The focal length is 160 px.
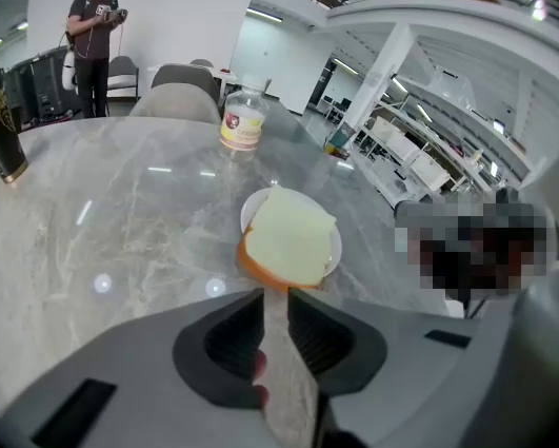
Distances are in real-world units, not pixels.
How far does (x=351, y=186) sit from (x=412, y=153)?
1.569 meters

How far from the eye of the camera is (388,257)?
279 millimetres

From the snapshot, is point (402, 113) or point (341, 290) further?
point (402, 113)

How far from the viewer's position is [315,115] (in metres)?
4.913

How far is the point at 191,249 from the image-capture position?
0.522ft

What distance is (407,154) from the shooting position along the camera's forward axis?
130.0cm

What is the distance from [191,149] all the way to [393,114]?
8.316 ft

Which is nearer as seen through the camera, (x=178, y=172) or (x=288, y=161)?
(x=178, y=172)

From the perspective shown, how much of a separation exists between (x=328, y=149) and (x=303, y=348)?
2.342m

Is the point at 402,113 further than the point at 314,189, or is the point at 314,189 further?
the point at 402,113

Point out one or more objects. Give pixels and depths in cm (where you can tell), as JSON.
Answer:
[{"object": "bread", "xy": [288, 240], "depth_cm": 18.2}, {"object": "person", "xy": [93, 35]}]

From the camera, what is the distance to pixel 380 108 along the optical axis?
165.5cm

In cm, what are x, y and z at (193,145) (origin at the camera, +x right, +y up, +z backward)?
(-16.9, 15.0, -26.3)

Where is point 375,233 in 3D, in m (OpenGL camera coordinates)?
(0.202, -0.023, -0.310)

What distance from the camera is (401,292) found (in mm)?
235

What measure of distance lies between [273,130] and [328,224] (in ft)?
8.993

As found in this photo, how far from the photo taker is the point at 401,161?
1.373 metres

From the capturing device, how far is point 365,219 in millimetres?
327
